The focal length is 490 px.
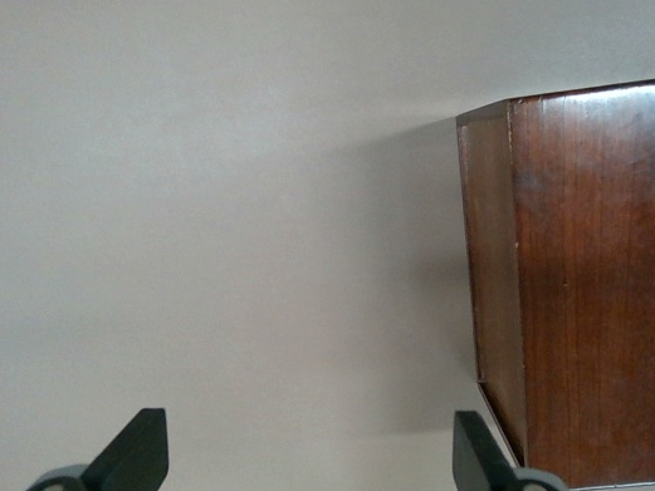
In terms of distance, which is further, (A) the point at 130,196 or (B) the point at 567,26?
(A) the point at 130,196

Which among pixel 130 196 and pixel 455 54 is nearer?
pixel 455 54

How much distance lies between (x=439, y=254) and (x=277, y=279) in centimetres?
20.7

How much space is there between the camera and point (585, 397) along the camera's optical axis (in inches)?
15.87

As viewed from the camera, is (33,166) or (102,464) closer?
(102,464)

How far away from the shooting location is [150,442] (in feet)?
0.452

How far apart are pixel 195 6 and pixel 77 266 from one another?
0.358 metres

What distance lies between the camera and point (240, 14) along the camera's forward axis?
0.567 metres

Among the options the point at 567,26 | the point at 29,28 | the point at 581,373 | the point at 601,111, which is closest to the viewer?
the point at 601,111

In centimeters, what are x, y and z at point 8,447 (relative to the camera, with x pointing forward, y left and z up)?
(70.2, 45.8, -29.1)

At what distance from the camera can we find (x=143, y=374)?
0.664 meters

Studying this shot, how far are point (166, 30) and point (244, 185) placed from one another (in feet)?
0.655

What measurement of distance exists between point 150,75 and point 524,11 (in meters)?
0.441

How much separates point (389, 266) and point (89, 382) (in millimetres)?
440

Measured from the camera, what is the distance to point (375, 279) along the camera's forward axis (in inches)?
24.24

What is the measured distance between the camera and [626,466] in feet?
1.353

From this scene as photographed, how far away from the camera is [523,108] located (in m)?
0.364

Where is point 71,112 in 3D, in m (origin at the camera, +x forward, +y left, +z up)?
(0.604, 0.314, 0.163)

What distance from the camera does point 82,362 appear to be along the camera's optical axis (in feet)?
2.192

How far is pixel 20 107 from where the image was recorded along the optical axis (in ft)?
1.993

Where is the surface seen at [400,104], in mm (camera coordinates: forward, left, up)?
(573, -86, 166)

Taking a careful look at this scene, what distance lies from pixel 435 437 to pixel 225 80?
21.01 inches

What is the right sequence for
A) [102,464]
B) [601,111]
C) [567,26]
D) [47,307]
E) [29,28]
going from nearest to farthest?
[102,464]
[601,111]
[567,26]
[29,28]
[47,307]
